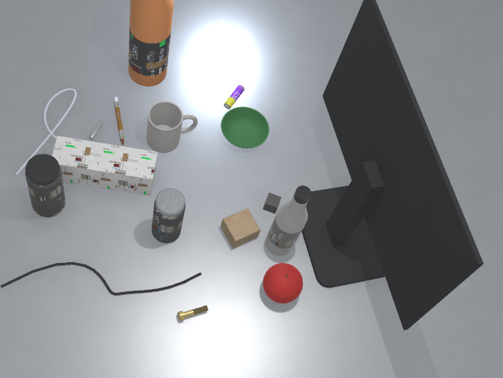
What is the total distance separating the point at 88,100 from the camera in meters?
1.656

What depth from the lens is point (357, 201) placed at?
141.3 centimetres

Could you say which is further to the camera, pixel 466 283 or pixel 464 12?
pixel 464 12

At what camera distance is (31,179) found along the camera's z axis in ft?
4.540

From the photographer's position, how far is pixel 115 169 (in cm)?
150.5

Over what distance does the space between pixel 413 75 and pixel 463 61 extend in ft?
0.498

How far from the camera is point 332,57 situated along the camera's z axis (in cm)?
182.7

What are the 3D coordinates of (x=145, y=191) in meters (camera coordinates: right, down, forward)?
(-0.221, 0.006, 1.558)

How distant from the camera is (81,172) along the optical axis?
1.511 m

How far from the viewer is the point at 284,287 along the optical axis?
4.757ft

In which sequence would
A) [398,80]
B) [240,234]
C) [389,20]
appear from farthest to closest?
1. [389,20]
2. [240,234]
3. [398,80]

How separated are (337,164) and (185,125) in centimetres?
35.5

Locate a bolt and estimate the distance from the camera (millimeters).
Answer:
[192,313], 1453 millimeters

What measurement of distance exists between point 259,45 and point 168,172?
423 millimetres

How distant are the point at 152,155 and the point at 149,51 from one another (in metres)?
0.230

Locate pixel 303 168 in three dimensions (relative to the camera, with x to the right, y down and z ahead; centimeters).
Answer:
(11.7, -4.7, 166.5)

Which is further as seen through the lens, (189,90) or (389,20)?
(389,20)

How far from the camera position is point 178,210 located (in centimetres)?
141.2
